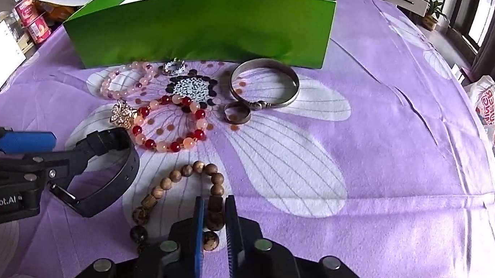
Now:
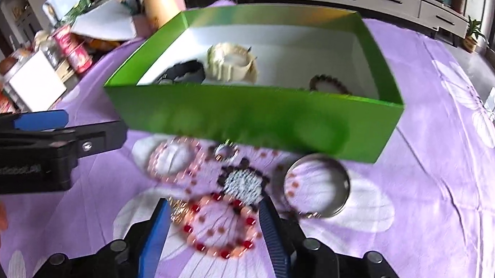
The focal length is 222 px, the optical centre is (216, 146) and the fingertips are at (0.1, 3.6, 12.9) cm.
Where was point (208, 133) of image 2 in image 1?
[158, 57]
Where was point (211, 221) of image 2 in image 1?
[160, 122]
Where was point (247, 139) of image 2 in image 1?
[194, 56]
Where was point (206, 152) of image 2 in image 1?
[155, 70]
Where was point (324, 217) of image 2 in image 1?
[275, 106]
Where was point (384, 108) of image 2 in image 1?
[316, 3]
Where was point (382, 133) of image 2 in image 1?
[320, 31]
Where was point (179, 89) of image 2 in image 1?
[131, 6]
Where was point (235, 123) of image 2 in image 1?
[183, 43]
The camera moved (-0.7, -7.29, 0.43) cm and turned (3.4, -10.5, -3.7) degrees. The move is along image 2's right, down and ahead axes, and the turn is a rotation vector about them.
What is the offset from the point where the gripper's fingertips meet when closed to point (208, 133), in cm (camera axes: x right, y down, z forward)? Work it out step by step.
In image 1: (158, 57)
Lens distortion: too large to triangulate
Estimated depth ≈ 21.5 cm
Right of the camera = (x − centre x) × depth ÷ focal length = (208 − 216) × 21.5 ÷ 222 = -0.8 cm
Down from the camera = (y − centre y) × depth ÷ focal length = (133 − 146) × 21.5 ÷ 222 = -1.3 cm
Offset = (right, down, depth) − fingertips = (-0.8, -1.3, 21.5) − (0.1, 3.6, 12.9) = (-0.9, -4.9, 8.6) cm
Between the fingers? no
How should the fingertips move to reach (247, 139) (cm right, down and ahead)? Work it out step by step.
In image 1: (194, 56)
Lens distortion: too large to triangulate
Estimated depth ≈ 20.3 cm
Right of the camera = (x − centre x) × depth ÷ focal length = (247 − 216) × 20.3 ÷ 222 = 2.8 cm
Down from the camera = (y − centre y) × depth ÷ focal length = (139 − 146) × 20.3 ÷ 222 = -0.6 cm
Offset = (right, down, depth) − fingertips = (2.8, -0.6, 20.3) − (0.1, 3.6, 12.9) = (2.7, -4.2, 7.4) cm
Between the fingers? no
